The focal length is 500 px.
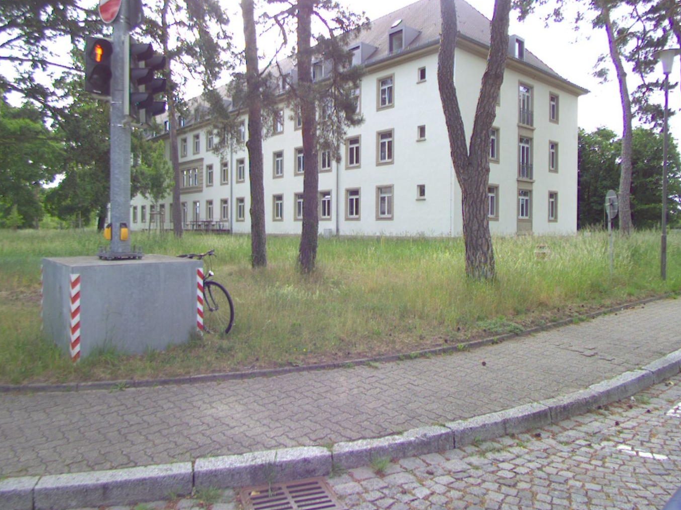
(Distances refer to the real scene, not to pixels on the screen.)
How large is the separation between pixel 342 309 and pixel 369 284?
2.15 m

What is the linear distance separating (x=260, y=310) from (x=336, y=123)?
130 inches

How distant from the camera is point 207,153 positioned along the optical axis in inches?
1969

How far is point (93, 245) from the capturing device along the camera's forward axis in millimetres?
16049

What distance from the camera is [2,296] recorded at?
8.71 metres

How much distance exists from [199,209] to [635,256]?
43678 millimetres

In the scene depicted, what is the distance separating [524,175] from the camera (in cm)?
3465

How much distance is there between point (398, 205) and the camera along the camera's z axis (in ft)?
105

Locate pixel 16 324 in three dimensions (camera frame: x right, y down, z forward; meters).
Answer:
(-4.06, 0.85, 6.01)

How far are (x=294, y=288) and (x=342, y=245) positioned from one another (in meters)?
12.6

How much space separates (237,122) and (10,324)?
4510mm

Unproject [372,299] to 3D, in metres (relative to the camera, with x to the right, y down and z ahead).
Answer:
(0.51, 0.72, 8.50)

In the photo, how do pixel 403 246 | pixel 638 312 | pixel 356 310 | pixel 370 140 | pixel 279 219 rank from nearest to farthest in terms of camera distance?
pixel 356 310
pixel 638 312
pixel 403 246
pixel 370 140
pixel 279 219

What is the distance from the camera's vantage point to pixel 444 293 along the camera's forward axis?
324 inches

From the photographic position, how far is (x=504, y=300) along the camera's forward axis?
27.2 feet

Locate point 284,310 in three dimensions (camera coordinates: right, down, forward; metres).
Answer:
(-0.83, 0.77, 7.21)

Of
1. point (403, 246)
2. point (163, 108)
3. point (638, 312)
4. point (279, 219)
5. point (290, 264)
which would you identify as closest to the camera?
point (163, 108)

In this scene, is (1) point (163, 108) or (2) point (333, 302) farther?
(2) point (333, 302)

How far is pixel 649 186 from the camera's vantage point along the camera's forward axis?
79.0 meters

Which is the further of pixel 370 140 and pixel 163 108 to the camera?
pixel 370 140

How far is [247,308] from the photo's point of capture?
7186 mm

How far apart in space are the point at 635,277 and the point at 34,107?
13832mm

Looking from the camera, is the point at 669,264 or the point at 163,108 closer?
the point at 163,108
